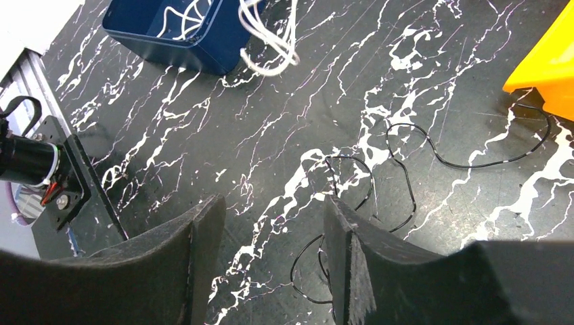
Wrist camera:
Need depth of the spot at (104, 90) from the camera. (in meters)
about 0.429 m
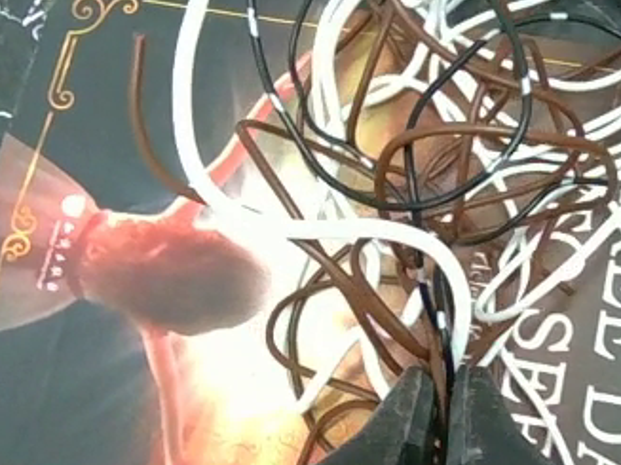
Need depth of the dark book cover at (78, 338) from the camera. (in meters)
about 0.208 m
